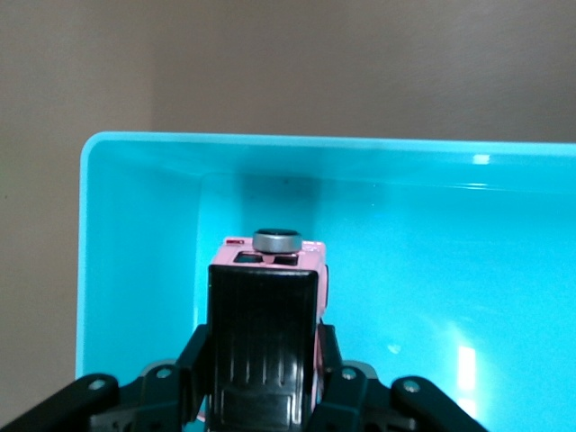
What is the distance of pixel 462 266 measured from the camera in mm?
224

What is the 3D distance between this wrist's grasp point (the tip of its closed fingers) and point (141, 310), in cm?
10.2

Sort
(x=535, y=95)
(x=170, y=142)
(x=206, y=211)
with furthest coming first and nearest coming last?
(x=206, y=211)
(x=535, y=95)
(x=170, y=142)

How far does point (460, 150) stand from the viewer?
0.135 m

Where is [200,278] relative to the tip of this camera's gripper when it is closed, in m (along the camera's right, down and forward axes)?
(-0.060, -0.012, 0.110)

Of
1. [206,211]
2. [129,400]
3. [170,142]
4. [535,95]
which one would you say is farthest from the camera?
[206,211]

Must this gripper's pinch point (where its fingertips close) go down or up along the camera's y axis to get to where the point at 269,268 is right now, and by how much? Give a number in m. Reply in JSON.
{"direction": "up", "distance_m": 0.041}

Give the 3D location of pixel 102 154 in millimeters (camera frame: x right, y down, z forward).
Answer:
(-99, -33, 182)

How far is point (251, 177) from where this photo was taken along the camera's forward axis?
258mm

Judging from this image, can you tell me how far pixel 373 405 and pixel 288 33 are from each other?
0.782ft

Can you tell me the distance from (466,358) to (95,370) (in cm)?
22.6

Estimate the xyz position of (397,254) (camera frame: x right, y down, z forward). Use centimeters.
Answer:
(7.2, 2.5, 23.4)

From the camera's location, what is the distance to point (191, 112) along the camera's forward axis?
0.888 ft

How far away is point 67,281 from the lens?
31.1cm

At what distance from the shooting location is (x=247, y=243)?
149mm

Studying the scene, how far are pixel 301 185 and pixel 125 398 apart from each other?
0.171 m

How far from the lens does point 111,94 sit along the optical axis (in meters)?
0.289

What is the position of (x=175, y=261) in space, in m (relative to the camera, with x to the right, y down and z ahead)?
(-0.082, 0.032, 0.250)

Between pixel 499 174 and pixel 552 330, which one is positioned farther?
pixel 552 330

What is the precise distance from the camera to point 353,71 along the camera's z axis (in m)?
0.238

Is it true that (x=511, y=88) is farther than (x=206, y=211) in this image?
No

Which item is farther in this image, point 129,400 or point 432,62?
point 432,62

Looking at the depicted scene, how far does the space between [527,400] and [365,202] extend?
0.161 m

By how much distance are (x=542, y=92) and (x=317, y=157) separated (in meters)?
0.153

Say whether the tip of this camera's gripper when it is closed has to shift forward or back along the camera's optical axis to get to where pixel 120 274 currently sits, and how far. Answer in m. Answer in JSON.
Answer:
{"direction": "forward", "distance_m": 0.038}

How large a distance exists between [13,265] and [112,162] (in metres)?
0.228

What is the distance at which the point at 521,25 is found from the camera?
0.693ft
